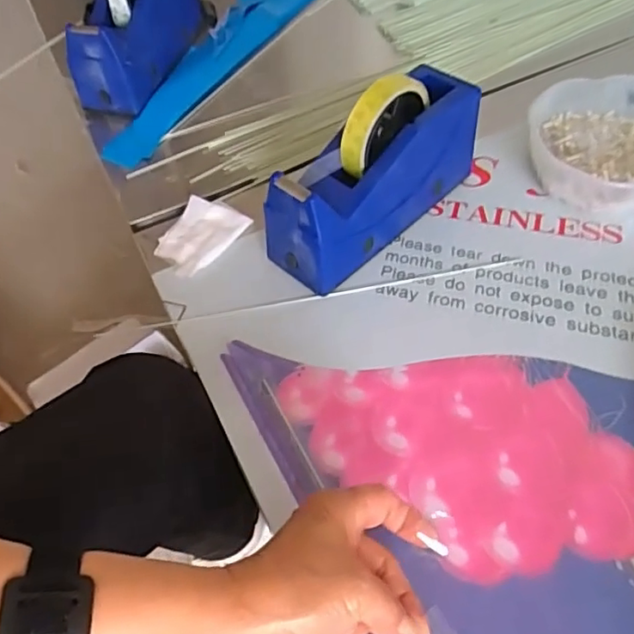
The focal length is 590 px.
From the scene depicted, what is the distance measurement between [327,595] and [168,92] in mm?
566

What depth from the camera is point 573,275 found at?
1.604ft

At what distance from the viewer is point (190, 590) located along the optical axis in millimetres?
261

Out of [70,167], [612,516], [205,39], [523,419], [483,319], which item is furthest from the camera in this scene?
[70,167]

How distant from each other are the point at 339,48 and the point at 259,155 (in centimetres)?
20.7

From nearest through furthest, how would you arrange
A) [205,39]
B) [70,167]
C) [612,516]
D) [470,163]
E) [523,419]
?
[612,516] < [523,419] < [470,163] < [205,39] < [70,167]

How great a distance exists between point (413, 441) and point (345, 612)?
0.156 m

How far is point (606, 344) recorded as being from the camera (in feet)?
1.481

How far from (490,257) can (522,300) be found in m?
0.049

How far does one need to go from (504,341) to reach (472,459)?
0.101m

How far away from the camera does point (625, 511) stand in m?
0.379

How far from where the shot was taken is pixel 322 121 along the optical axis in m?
0.626

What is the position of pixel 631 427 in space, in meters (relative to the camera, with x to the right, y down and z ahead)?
(0.214, 0.075, 0.410)

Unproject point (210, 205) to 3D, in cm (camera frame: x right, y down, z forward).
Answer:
(-10.0, -10.4, 54.7)

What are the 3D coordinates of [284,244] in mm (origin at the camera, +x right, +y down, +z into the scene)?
(-26, -59, 476)

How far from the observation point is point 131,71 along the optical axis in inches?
23.91

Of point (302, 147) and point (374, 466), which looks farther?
point (302, 147)

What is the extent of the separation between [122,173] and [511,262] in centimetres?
38.1

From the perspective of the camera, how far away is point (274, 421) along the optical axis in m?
0.433

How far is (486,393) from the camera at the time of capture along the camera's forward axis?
43.1 centimetres

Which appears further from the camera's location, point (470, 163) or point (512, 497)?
point (470, 163)

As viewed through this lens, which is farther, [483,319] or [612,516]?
[483,319]

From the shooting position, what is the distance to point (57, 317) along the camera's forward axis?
3.440 ft
